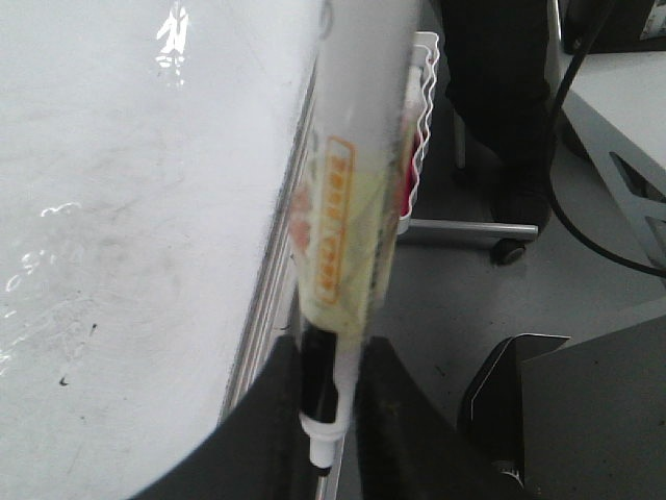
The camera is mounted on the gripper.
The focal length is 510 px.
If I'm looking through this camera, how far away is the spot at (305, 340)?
It's about 10.0 cm away.
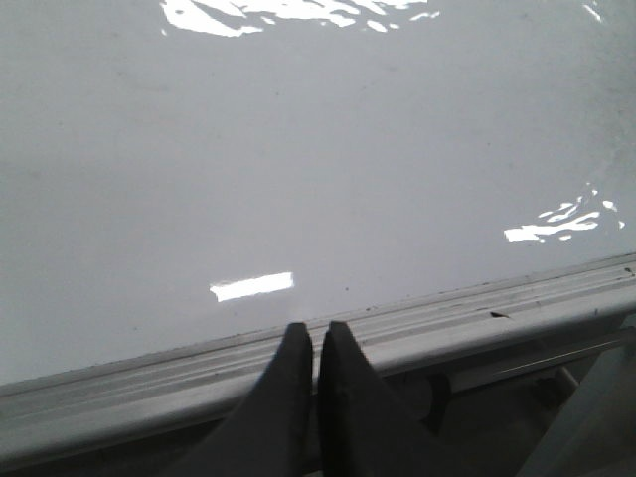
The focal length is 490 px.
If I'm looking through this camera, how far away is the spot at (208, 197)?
It's about 15.3 cm away.
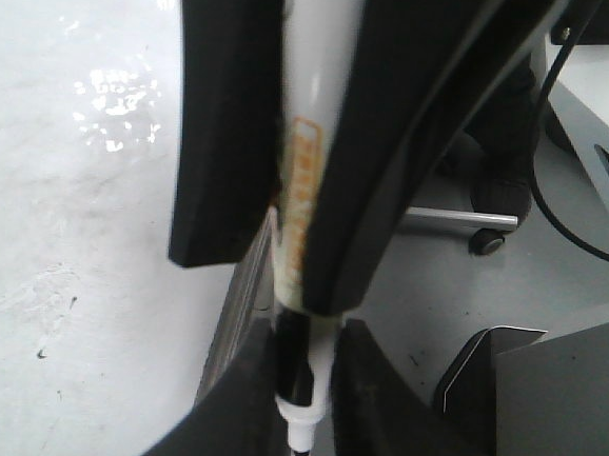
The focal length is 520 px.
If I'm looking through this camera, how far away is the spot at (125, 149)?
It's about 20.2 cm away.
